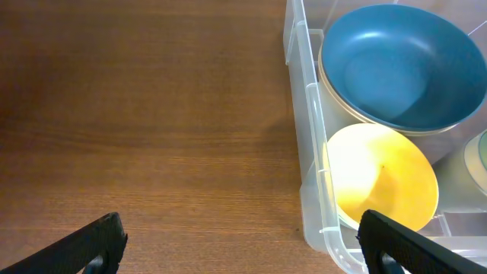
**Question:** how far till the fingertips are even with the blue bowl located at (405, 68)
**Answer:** Estimated 304mm.

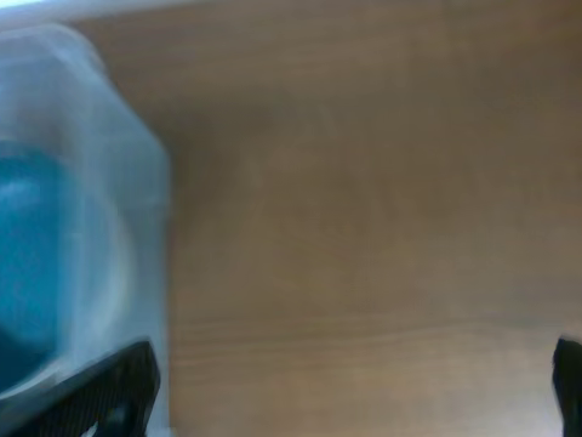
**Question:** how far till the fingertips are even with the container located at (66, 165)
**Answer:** Estimated 234mm.

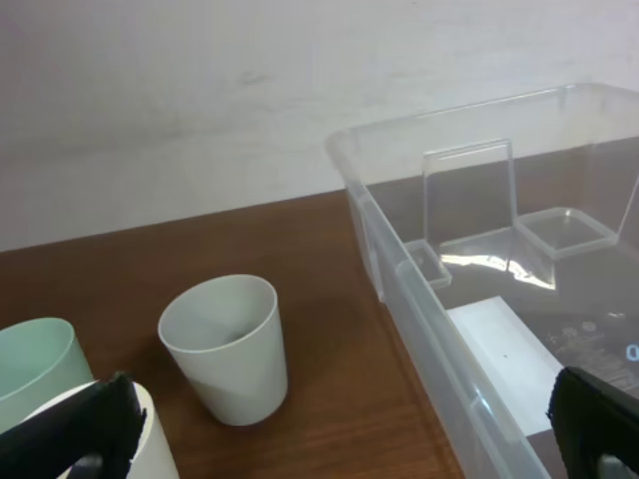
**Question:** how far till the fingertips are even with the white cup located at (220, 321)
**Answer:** Estimated 191mm.

